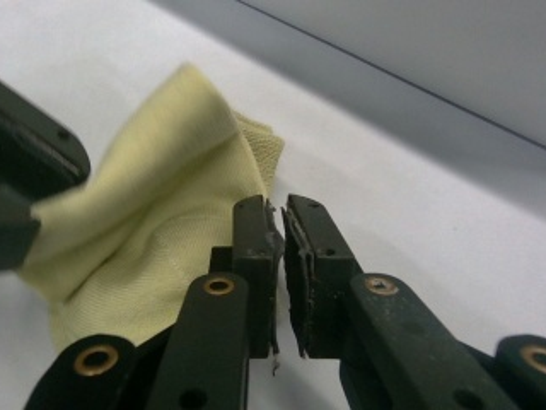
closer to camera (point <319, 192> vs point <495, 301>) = Point <495, 301>.
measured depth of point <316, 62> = 17.7 centimetres.
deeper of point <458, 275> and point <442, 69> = Point <442, 69>.
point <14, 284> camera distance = 12.8 centimetres.
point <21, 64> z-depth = 19.4 centimetres.
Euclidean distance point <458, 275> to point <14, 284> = 15.4 centimetres.
